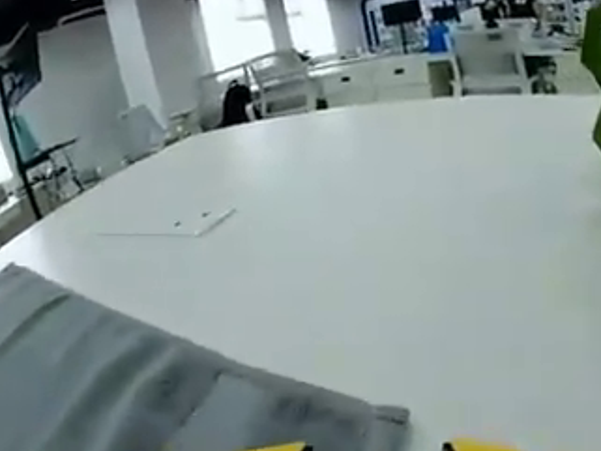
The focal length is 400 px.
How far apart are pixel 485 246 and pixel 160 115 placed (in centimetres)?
443.7

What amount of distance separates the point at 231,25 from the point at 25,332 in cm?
597.3

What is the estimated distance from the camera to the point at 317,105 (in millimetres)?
2843

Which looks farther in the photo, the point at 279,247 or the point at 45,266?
the point at 45,266

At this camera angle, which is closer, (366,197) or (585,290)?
(585,290)

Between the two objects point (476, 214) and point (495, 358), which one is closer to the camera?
point (495, 358)

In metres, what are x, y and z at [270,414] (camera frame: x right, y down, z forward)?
(-0.015, 0.081, 0.157)

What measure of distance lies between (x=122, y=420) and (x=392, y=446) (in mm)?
139

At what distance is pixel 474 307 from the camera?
18.1 centimetres

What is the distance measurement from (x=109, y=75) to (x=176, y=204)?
5034 millimetres

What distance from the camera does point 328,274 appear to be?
9.77 inches

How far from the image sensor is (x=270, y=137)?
76.7cm

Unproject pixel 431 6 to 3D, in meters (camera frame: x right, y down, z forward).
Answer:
(1.926, -3.583, 5.425)

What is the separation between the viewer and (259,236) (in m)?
0.33

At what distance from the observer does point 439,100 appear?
28.27 inches

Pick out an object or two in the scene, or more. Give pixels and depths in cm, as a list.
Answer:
- grey terry towel (64, 431): 17.5 cm

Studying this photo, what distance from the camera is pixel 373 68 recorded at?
99.83 inches

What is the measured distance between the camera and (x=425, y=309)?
0.19 m
